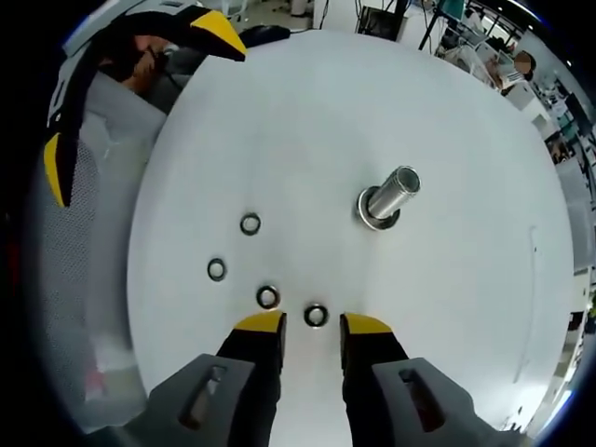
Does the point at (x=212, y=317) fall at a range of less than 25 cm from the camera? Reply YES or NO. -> YES.
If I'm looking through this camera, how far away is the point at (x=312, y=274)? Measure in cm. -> 14.8 cm.
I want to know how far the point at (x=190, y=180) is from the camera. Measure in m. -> 0.167 m.
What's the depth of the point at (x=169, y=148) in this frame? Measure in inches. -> 7.0 in.
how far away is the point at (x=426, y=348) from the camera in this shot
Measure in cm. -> 13.1 cm.
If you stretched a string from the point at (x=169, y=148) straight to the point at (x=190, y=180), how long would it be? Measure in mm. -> 66 mm.
